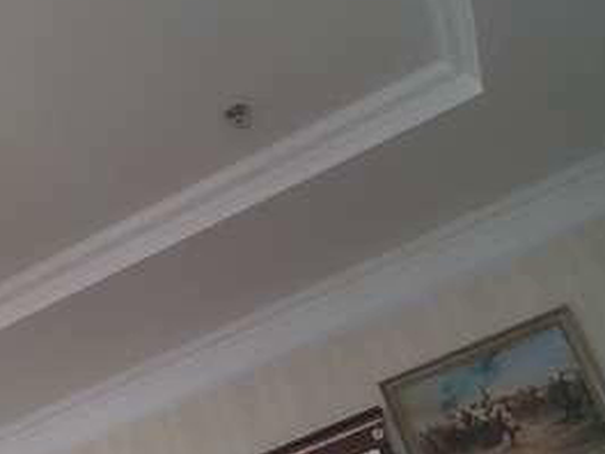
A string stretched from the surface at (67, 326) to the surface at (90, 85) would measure 1.25 meters.
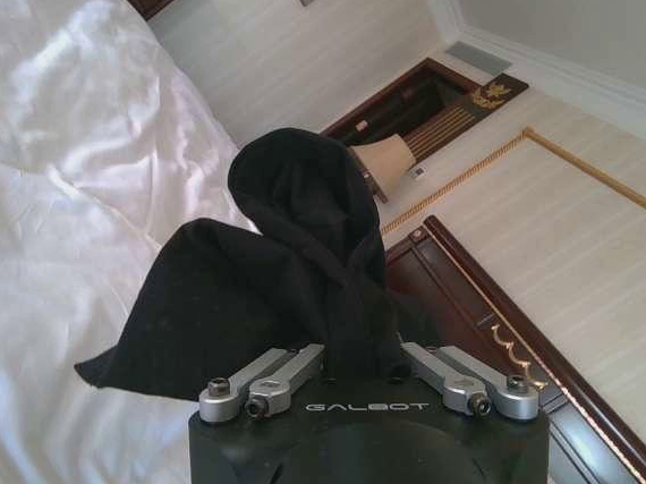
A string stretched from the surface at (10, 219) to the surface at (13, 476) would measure 0.22 meters.
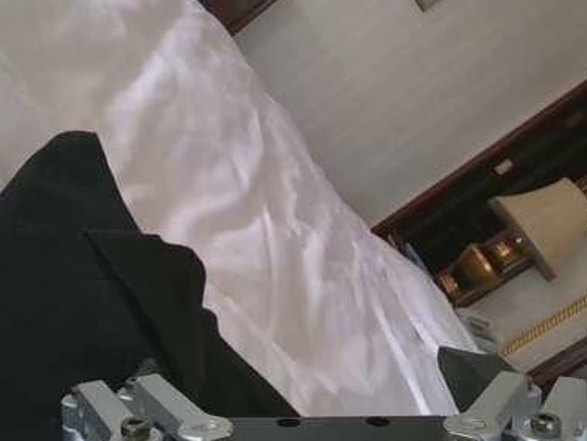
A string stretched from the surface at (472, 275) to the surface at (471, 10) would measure 1.65 meters.
